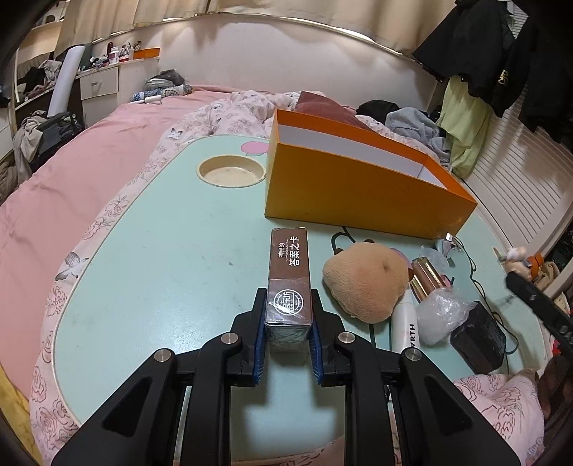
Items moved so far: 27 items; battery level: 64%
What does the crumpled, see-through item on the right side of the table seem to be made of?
Clear plastic
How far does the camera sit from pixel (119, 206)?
Approx. 9.0 inches
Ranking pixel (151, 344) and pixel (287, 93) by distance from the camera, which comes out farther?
Pixel (287, 93)
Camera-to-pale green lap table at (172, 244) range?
Approx. 5.8 inches
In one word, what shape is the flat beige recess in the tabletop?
Round
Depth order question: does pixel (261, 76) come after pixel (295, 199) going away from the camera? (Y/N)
Y
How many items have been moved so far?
So far, 27 items have been moved.
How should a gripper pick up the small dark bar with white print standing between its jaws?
Close the jaws gently on its two long sides and lift it straight up.
